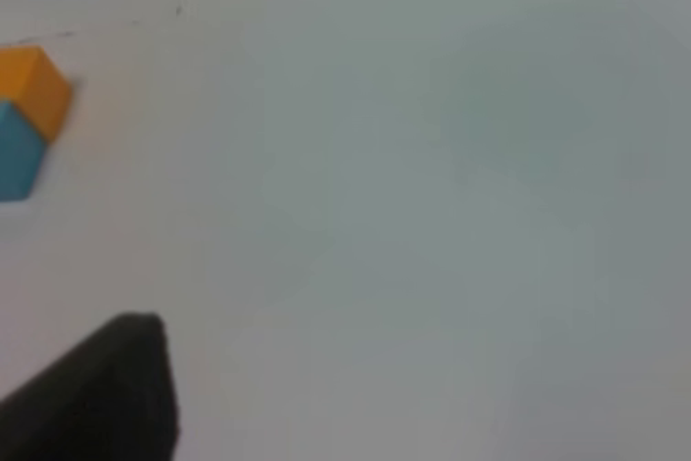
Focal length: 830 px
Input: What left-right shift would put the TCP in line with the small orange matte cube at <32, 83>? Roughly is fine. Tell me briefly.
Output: Approximately 21 centimeters left.
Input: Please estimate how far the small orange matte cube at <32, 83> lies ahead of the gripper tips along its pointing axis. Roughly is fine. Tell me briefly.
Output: 30 centimeters or so.
